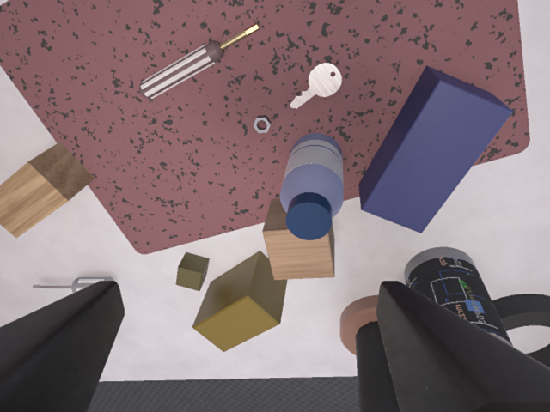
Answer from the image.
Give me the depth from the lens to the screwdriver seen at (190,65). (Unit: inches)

about 11.2 inches

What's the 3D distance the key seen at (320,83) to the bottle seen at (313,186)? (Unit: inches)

about 3.6 inches

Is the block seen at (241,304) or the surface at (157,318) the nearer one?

the block seen at (241,304)

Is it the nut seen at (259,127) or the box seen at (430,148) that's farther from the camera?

the nut

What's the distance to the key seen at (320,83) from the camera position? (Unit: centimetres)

about 29.0 centimetres

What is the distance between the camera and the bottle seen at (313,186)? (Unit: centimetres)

about 24.9 centimetres

